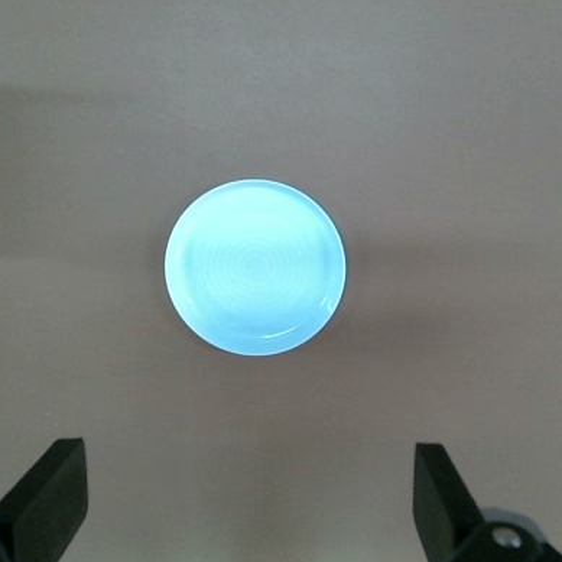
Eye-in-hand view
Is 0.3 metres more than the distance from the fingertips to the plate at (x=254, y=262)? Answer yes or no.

No

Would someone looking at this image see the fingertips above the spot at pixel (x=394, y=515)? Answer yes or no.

Yes

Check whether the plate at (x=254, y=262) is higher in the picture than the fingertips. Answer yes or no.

Yes

